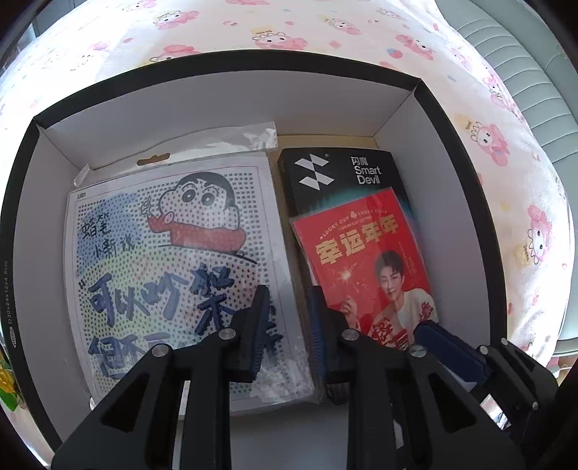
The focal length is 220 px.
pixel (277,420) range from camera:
136 mm.
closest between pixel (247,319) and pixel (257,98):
Pixel (247,319).
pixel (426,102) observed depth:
126 mm.
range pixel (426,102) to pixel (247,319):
193 mm.
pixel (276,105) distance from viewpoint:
138 mm.
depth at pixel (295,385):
118 mm.
